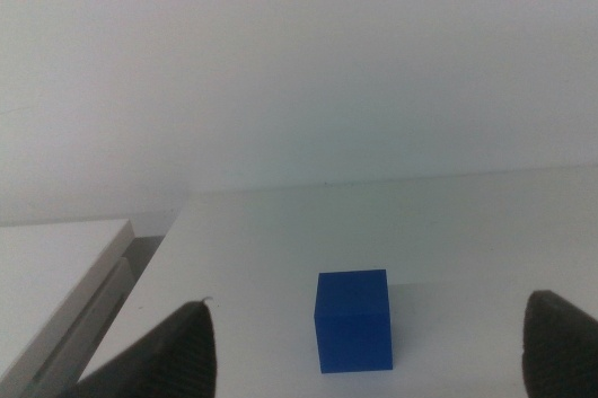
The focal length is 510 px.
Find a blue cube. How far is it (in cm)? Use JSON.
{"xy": [354, 321], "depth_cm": 33.7}
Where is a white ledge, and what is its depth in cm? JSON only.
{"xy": [47, 281], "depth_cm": 48.9}
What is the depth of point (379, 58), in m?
0.566
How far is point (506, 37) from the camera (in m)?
0.559
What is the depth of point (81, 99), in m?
0.584
